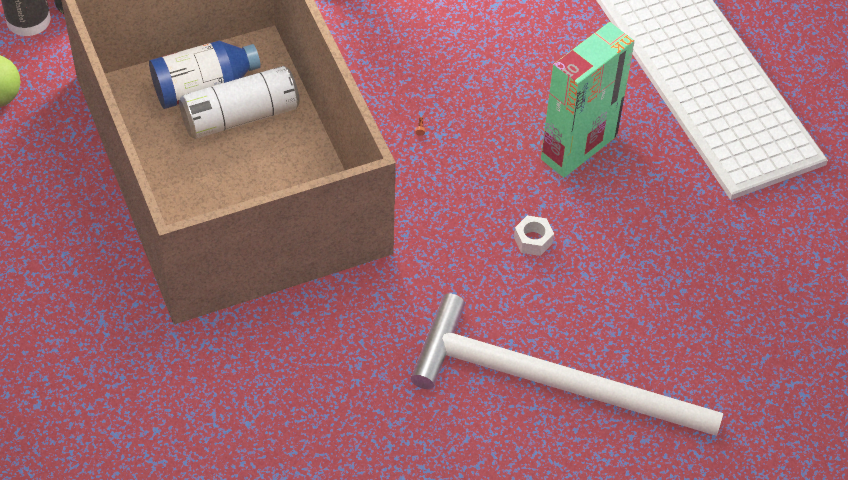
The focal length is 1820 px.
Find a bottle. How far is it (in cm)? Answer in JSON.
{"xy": [200, 69], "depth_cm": 213.5}
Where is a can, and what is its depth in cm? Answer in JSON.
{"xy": [239, 102], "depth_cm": 211.8}
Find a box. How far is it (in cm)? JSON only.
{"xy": [586, 99], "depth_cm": 203.3}
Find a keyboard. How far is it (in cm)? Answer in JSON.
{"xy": [717, 92], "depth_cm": 219.0}
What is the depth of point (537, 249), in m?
2.06
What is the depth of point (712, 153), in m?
2.14
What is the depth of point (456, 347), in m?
1.97
